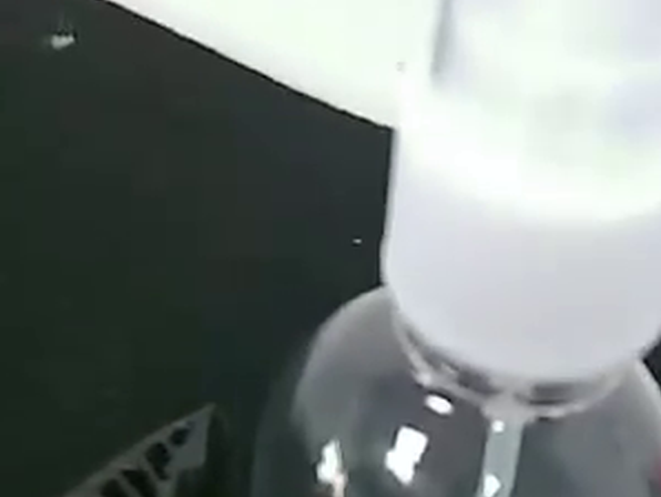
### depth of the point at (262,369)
8.7 inches

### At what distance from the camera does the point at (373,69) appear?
11.9 inches

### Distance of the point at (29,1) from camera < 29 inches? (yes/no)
Yes

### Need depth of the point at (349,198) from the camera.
10.4 inches

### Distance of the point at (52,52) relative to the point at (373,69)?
3.7 inches

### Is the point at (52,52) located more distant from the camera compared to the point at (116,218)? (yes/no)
Yes

